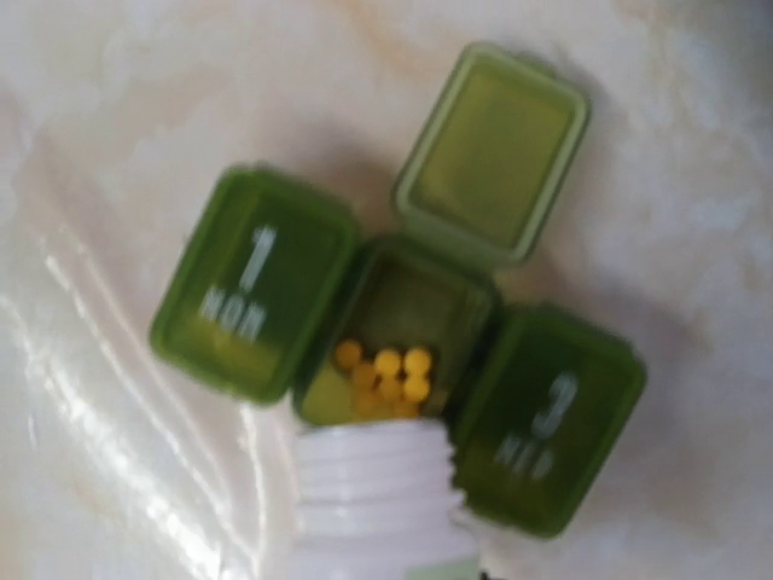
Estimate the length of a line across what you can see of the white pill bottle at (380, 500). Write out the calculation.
Physical size ≈ 2.3 cm
Endpoints: (298, 500), (461, 500)
Size in the image = 461 - 298 = 163 px
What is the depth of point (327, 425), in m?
0.12
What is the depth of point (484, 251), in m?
0.11
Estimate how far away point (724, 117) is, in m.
0.13
